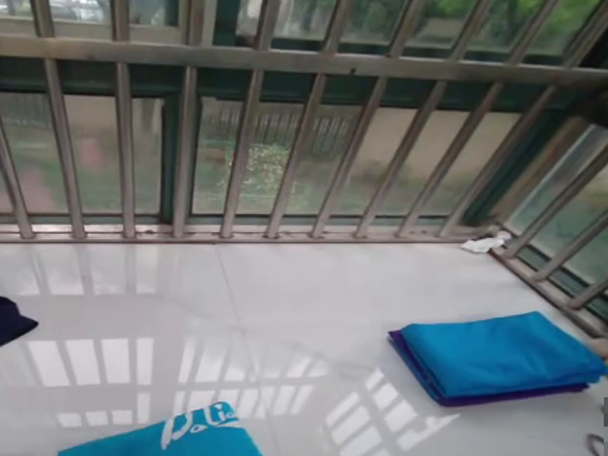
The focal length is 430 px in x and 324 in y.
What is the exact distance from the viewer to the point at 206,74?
0.72 metres

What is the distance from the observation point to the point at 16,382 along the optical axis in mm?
1082

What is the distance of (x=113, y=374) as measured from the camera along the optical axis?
4.051 ft

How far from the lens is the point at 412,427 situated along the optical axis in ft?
4.43

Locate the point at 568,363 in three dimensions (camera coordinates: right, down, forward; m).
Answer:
(0.361, 0.257, 0.674)

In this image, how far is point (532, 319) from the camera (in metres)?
0.74

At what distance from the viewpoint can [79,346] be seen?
1082 mm

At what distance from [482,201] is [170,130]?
0.74 meters

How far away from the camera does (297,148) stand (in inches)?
32.65

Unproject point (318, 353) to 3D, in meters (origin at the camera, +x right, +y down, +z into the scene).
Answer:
(0.042, 0.456, 1.174)

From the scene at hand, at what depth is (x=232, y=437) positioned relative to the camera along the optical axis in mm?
463

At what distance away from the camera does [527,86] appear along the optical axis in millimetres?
922

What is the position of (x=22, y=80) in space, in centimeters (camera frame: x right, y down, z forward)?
(-45.4, -31.8, 68.8)

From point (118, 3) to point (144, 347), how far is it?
1.09 meters
